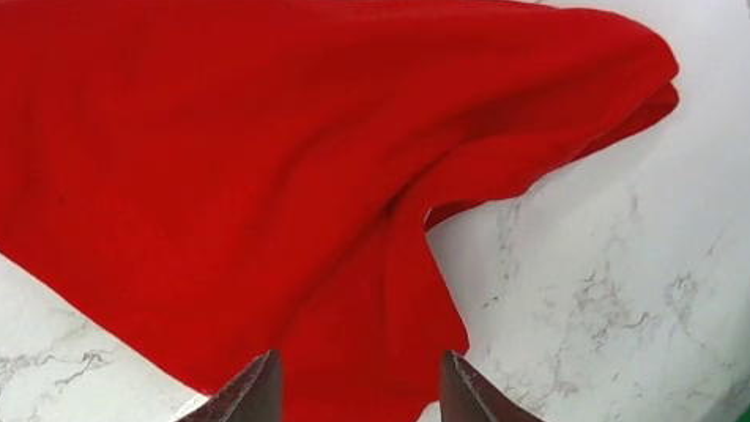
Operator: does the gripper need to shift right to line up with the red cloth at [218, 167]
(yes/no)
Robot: No
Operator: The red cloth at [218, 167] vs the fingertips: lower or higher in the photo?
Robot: Higher.
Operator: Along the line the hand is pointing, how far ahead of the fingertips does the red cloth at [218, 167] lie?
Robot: 123 millimeters.
